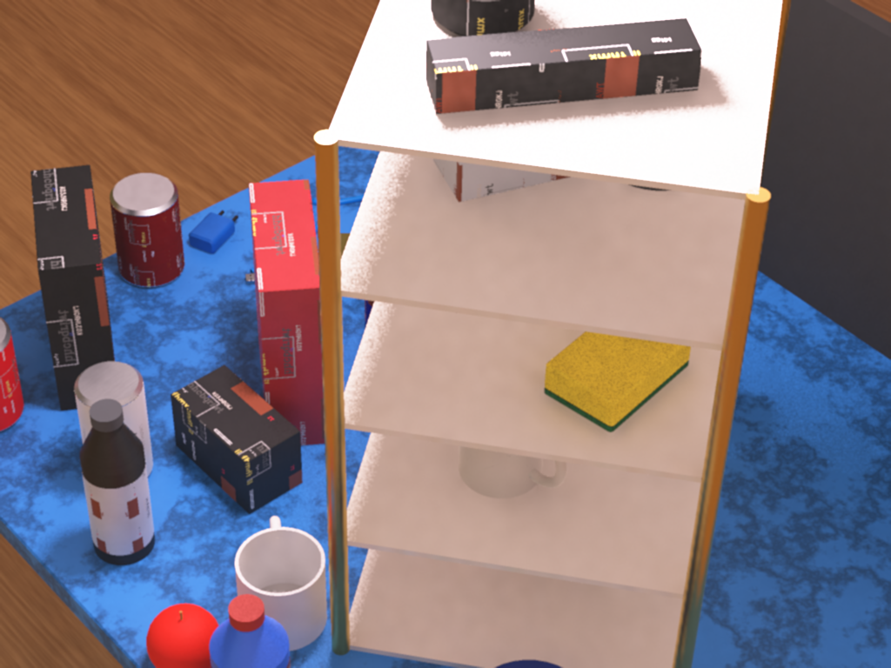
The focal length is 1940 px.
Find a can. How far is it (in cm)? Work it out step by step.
Position in the image: (147, 230)
Endpoints: (141, 173), (153, 286)
Span in the image = sqrt((153 - 141)**2 + (286 - 173)**2) = 114 px
Actual span ~ 12.6 cm
Distance from the camera = focal length * actual span / span in the image = 1940 * 12.6 / 114 = 214.4 cm
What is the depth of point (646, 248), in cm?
154.2
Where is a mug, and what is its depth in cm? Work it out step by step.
Position in the image: (285, 571)
Endpoints: (249, 538), (326, 619)
Span in the image = sqrt((326 - 249)**2 + (619 - 538)**2) = 112 px
Actual span ~ 10.4 cm
Distance from the camera = focal length * actual span / span in the image = 1940 * 10.4 / 112 = 180.1 cm
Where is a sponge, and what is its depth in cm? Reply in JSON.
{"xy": [612, 375], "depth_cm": 159.5}
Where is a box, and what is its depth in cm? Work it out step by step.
Position in the image: (237, 438)
Endpoints: (183, 387), (291, 488)
Span in the image = sqrt((291 - 183)**2 + (488 - 387)**2) = 148 px
Actual span ~ 14.8 cm
Distance from the camera = focal length * actual span / span in the image = 1940 * 14.8 / 148 = 194.0 cm
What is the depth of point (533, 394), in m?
1.626
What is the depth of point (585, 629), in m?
1.812
